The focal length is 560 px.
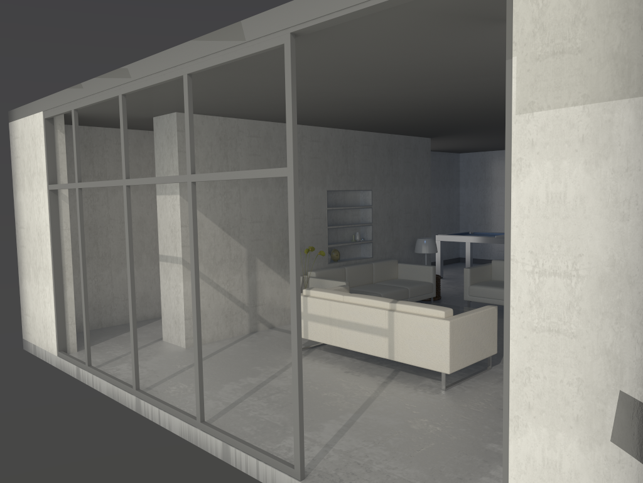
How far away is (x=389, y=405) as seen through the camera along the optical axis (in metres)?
4.26

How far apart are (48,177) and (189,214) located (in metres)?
2.65

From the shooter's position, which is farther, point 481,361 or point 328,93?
point 481,361

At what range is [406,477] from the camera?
125 inches

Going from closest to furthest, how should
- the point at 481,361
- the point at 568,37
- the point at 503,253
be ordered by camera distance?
the point at 568,37, the point at 481,361, the point at 503,253

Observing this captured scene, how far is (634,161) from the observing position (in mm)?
1824

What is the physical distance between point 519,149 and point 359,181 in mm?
5789

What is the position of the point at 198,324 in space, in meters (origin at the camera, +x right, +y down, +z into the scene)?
(-0.85, 0.57, 3.83)

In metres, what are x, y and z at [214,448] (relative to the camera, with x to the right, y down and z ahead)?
(-0.72, 1.40, 3.76)

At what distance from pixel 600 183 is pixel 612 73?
1.20 ft

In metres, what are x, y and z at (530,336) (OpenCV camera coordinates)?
(0.80, 0.36, 2.12)

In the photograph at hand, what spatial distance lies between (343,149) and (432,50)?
163 inches

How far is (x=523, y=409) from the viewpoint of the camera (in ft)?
7.10

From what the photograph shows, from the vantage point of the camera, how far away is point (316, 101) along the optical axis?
17.4 feet

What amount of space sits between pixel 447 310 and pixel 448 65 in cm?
194

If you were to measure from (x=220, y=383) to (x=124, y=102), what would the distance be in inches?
97.0

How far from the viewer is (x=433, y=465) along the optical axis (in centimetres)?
331

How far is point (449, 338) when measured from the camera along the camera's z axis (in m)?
4.47

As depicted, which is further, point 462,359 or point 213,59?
point 462,359

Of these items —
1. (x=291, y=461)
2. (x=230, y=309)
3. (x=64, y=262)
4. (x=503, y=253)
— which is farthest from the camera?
(x=503, y=253)

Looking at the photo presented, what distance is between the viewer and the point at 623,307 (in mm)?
1880

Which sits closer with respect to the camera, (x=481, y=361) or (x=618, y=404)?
(x=618, y=404)

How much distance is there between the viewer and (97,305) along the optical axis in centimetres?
695
